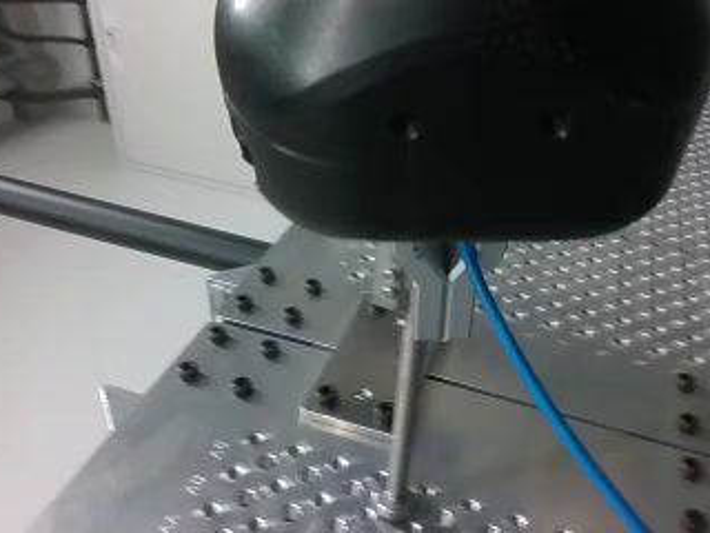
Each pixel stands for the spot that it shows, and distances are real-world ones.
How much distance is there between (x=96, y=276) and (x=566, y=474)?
1424 mm

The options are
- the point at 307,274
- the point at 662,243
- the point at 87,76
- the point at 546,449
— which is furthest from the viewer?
the point at 87,76

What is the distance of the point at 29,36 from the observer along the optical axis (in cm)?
201.6

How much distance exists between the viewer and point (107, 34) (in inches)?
68.20

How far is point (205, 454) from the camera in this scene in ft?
0.994

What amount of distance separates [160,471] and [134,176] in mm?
1728

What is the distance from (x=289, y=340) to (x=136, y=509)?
0.122 metres

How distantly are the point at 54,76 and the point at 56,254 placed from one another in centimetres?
77.3

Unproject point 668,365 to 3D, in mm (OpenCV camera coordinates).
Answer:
(173, 55, 364)

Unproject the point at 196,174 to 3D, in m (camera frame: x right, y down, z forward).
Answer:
(-0.431, -0.251, 1.877)

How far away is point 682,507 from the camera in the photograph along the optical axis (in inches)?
11.27

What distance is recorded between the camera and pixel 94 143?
206.0 centimetres

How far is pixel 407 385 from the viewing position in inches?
9.50

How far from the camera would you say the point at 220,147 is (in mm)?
1802

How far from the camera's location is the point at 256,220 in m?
1.756

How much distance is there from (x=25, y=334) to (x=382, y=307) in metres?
1.217

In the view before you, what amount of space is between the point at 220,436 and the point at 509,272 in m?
0.216

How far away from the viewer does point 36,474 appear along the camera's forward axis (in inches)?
44.69

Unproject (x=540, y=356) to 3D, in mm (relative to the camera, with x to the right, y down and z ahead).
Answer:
(102, 50, 366)

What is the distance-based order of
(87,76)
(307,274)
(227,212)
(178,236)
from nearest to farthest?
(307,274) < (178,236) < (227,212) < (87,76)

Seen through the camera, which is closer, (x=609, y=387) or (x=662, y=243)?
(x=609, y=387)

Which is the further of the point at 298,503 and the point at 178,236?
the point at 178,236
